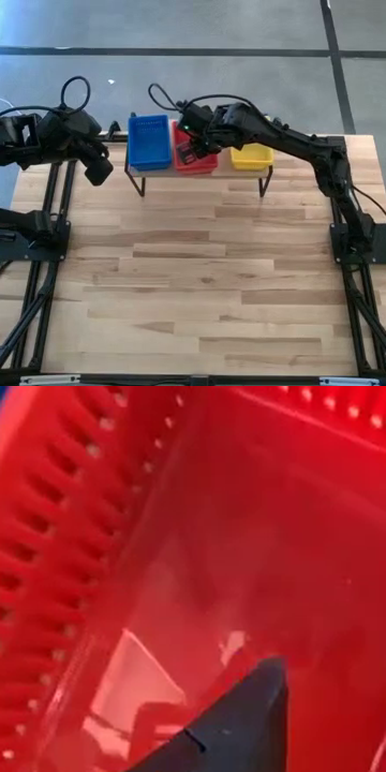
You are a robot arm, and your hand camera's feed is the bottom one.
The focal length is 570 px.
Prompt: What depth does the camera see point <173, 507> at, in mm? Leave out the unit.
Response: 205

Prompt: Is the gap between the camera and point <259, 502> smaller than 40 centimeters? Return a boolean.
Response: True

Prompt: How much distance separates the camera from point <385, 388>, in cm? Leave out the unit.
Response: 16.9

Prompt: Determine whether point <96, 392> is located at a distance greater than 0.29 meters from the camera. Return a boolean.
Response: False

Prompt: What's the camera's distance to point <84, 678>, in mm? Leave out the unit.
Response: 203

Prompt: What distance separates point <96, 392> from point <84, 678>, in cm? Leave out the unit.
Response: 9.4

